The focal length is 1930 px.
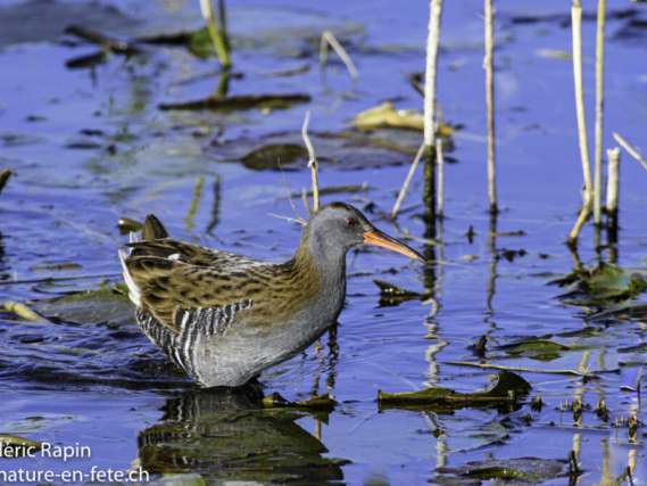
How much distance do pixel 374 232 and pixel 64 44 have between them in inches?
591

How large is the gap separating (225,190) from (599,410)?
7582 millimetres

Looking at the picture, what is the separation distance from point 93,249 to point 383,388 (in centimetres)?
446

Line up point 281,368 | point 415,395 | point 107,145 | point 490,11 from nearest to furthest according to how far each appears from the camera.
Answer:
point 415,395 < point 281,368 < point 490,11 < point 107,145

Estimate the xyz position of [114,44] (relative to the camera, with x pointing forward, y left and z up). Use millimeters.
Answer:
(22795, 2471, 2336)

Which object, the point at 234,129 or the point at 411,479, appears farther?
the point at 234,129

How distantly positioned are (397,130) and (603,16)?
15.9 feet

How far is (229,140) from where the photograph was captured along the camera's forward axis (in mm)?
17010

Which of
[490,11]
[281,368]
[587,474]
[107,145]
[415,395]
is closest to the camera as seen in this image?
[587,474]

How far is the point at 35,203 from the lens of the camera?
14968mm

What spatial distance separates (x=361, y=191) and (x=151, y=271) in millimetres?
5180

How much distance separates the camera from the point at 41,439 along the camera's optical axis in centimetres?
832

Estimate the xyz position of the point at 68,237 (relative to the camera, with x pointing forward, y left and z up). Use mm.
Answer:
(13784, 1819, 41)

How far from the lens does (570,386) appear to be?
927 centimetres

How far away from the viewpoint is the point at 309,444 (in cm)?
839

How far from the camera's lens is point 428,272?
12787 mm

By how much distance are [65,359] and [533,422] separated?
2883 millimetres

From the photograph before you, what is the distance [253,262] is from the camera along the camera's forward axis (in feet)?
34.1

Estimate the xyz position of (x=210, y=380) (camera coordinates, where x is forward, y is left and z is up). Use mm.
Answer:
(9809, 572, -699)

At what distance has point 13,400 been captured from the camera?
928 cm

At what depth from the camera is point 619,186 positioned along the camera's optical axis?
14611 millimetres

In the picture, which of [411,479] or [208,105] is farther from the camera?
[208,105]

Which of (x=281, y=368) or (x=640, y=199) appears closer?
(x=281, y=368)
